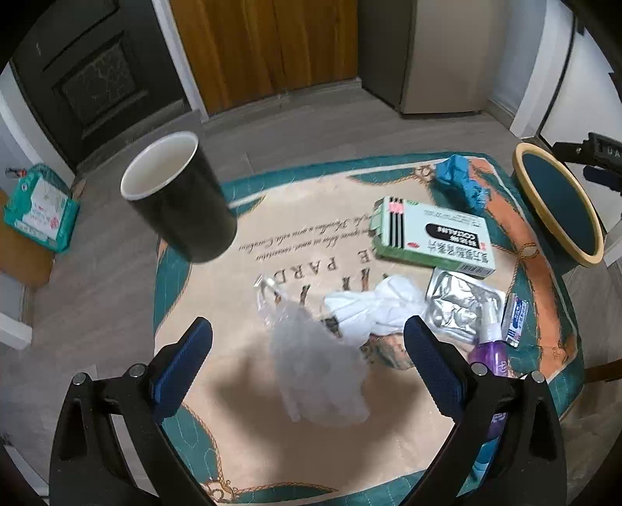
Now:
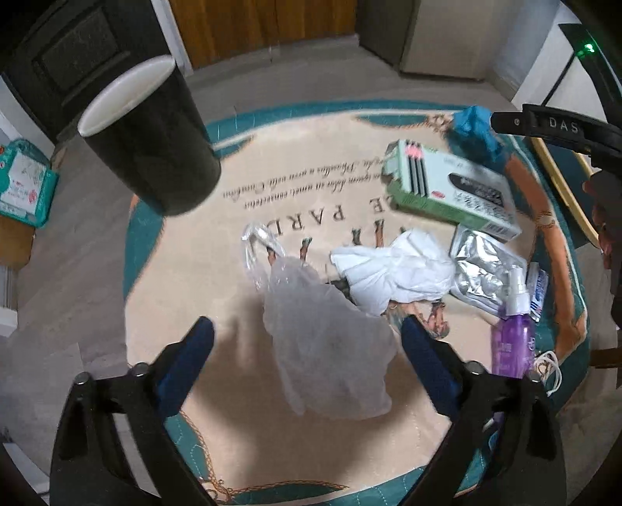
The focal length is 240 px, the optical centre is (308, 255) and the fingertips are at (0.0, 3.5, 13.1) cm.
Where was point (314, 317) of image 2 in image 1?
[308, 347]
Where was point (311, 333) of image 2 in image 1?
[306, 359]
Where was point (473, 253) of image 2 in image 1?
[448, 291]
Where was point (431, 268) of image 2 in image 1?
[404, 307]
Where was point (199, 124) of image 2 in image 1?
[217, 186]
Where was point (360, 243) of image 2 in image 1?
[349, 288]
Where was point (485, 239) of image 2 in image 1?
[460, 278]
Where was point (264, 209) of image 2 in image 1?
[272, 261]
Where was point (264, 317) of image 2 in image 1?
[270, 347]
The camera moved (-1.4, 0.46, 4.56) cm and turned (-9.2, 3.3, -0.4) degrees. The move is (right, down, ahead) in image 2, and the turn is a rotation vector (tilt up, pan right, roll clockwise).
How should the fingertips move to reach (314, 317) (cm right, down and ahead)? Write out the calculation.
In image 1: (308, 347)
Lens distortion: small
Without the rotation = (308, 347) rotated by (9.2, -3.3, 0.4) degrees = (294, 305)
Disparity in x = 294 − 314 = -20 px
Pixels from centre = 294 − 308 = -14 px
Depth = (focal length × move right − pixels from centre × move ahead) / disparity = (240 × (-1.4) − (-14) × 4.56) / (-20) = (-336 − (-63.84)) / (-20) = -272.16 / (-20) = 13.6 cm
Right of the camera = (x − centre x) × depth / focal length = (314 − 308) × 13.6 / 240 = 0.3 cm
Down from the camera = (y − centre y) × depth / focal length = (317 − 255) × 13.6 / 240 = 3.5 cm
Offset = (right, down, depth) − fingertips = (0.3, 3.5, 13.6) − (0.0, 3.5, 13.1) = (0.3, 0.0, 0.5) cm
Between the fingers? yes
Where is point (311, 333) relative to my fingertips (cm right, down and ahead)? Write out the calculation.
In image 1: (306, 359)
Lens distortion: small
Without the rotation = (306, 359) rotated by (9.2, -3.3, 0.4) degrees = (292, 316)
Disparity in x = 292 − 311 = -19 px
Pixels from centre = 292 − 308 = -16 px
Depth = (focal length × move right − pixels from centre × move ahead) / disparity = (240 × (-1.4) − (-16) × 4.56) / (-19) = (-336 − (-72.96)) / (-19) = -263.04 / (-19) = 13.8 cm
Right of the camera ≈ 0.2 cm
Down from the camera ≈ 4.7 cm
Offset = (right, down, depth) − fingertips = (0.2, 4.7, 13.8) − (0.0, 3.5, 13.1) = (0.2, 1.2, 0.7) cm
Between the fingers? maybe
